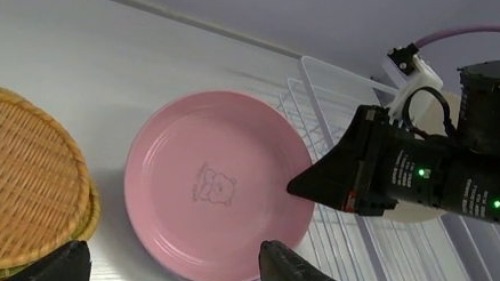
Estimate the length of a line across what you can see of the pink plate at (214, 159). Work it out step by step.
Real size ≈ 19.5 cm
Edges: (145, 246), (291, 126)
Size in the image = √((291 − 145)² + (246 − 126)²) = 189 px
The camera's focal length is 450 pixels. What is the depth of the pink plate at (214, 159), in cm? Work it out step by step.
Distance = focal length × real size ÷ size in the image = 450 × 19.5 ÷ 189 = 46.4 cm
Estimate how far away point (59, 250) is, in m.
0.13
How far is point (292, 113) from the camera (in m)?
0.75
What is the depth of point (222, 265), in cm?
44.5
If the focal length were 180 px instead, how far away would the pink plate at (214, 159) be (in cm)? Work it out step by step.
Distance = focal length × real size ÷ size in the image = 180 × 19.5 ÷ 189 = 18.6 cm
